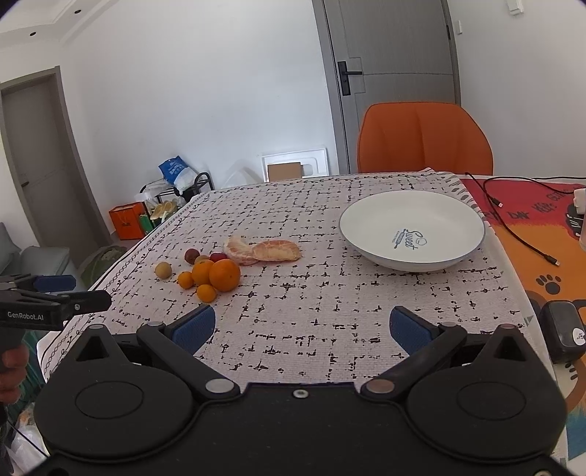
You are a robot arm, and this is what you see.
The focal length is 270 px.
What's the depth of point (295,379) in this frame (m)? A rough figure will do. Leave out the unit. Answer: 0.23
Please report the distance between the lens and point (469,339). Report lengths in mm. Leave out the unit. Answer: 77
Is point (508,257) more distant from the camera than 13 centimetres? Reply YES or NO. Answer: YES
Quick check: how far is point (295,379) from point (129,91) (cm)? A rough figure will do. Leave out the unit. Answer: 256
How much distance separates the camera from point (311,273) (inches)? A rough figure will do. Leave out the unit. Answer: 14
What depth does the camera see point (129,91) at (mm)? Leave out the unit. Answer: 1755
